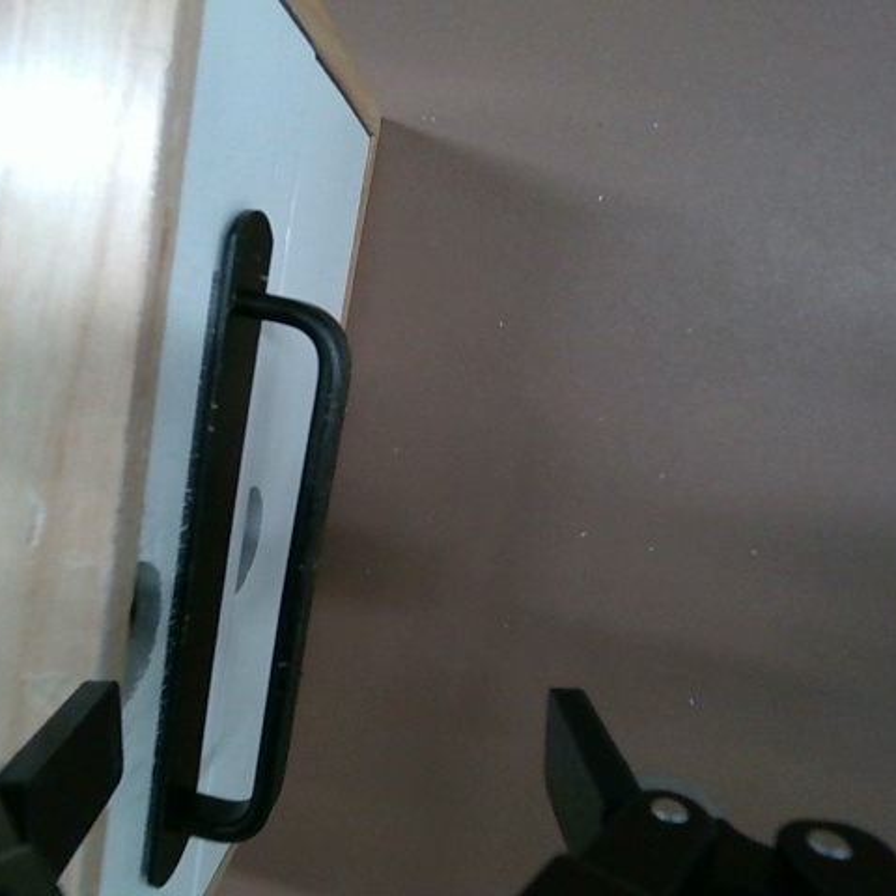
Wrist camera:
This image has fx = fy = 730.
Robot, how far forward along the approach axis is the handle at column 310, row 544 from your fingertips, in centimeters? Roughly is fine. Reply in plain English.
The handle at column 310, row 544 lies ahead of the gripper tips, along the gripper axis, by 3 cm.
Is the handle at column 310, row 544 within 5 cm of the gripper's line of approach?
Yes
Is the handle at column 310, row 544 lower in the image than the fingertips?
No.
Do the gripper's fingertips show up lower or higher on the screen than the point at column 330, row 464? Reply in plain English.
The gripper's fingertips are lower in the shot.
